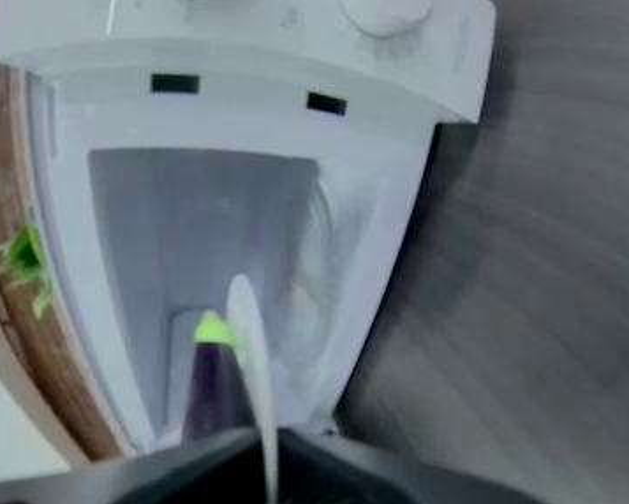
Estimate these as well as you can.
The camera is separated from pixel (374, 333) by 8 inches.
Measured from the camera, the farther of pixel (439, 439) and pixel (369, 406) is pixel (369, 406).
Pixel (450, 355) appears at a camera distance of 6 inches.
